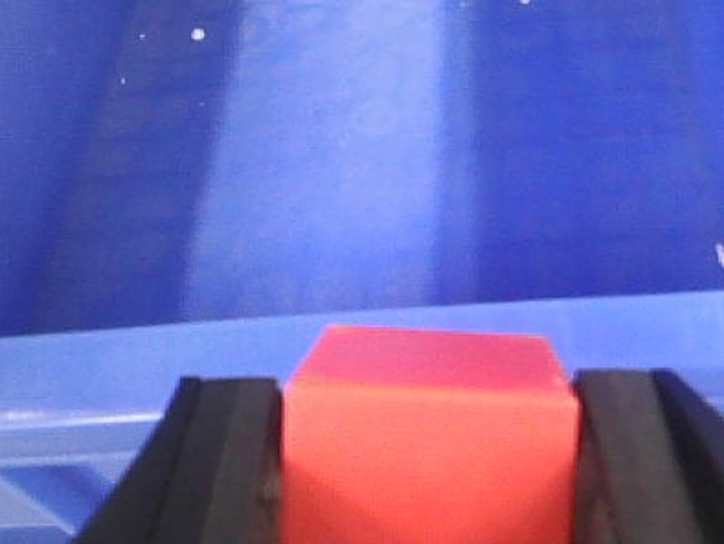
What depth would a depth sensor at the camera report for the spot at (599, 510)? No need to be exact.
roughly 0.09m
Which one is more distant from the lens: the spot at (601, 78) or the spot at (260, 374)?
the spot at (601, 78)
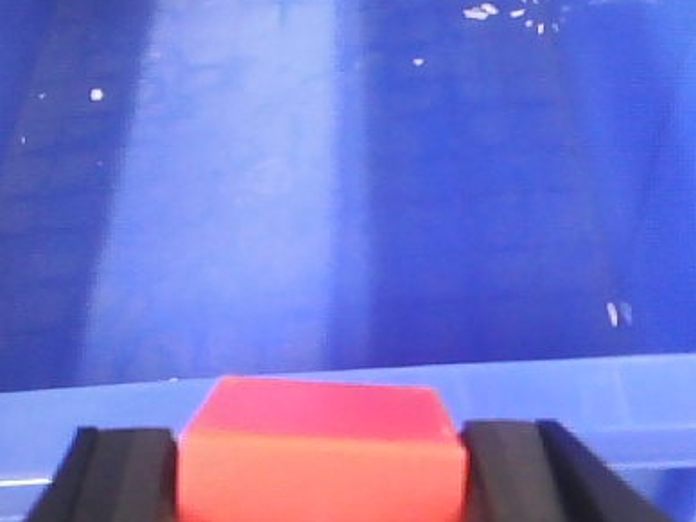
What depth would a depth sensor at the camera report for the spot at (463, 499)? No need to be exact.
roughly 0.10m
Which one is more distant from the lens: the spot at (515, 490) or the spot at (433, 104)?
the spot at (433, 104)
